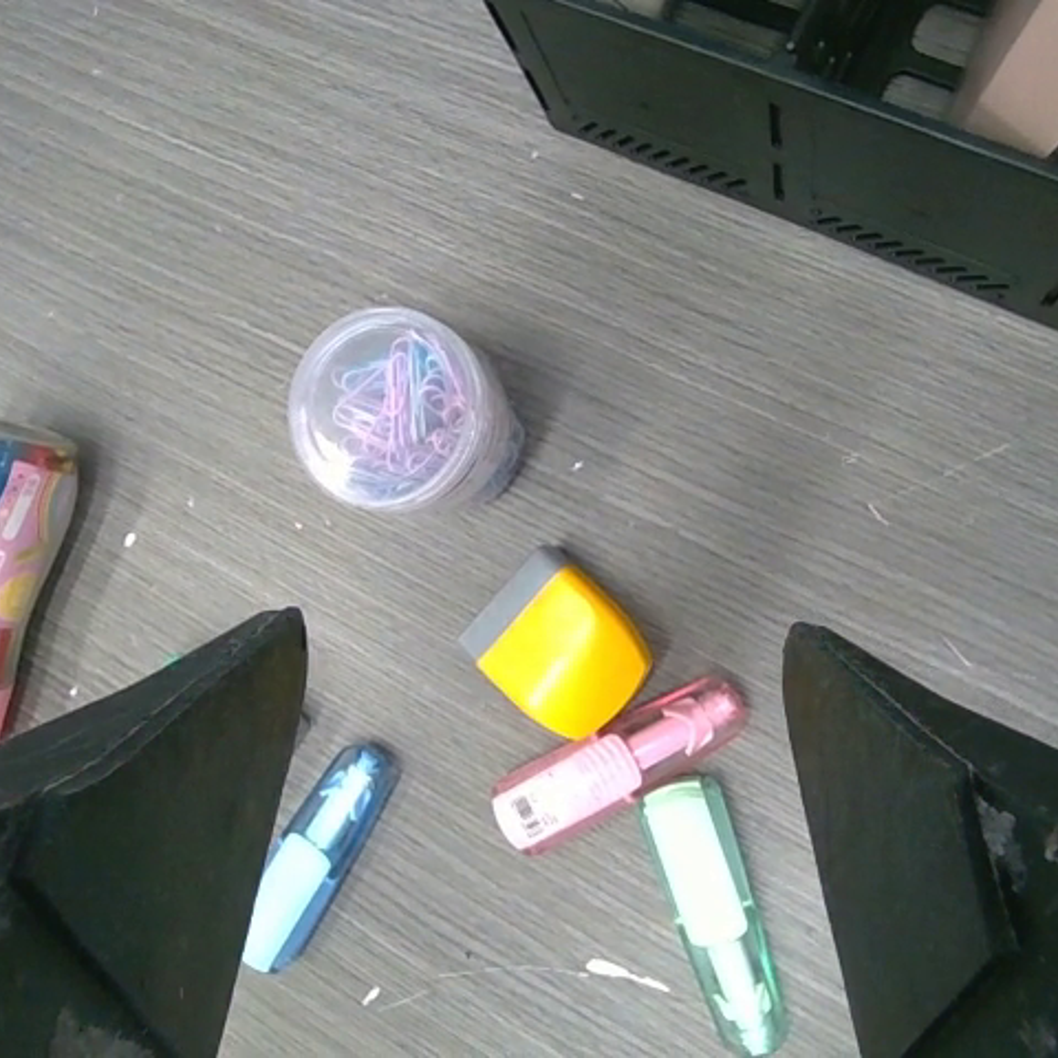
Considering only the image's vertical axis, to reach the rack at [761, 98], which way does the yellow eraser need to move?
Up
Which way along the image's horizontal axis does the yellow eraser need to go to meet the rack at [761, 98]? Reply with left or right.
Right
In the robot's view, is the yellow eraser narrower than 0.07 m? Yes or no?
Yes
